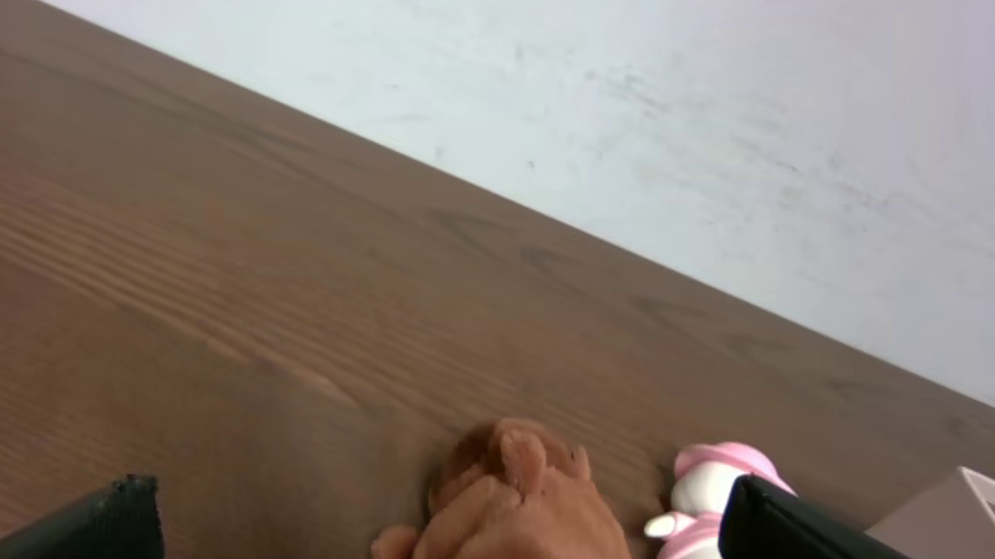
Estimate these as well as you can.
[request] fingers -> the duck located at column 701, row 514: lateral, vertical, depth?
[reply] Right 0.137 m; down 0.157 m; forward 0.149 m.
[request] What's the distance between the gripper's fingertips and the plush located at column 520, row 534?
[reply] Around 0.101 m.
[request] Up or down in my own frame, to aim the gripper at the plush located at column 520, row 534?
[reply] Down.
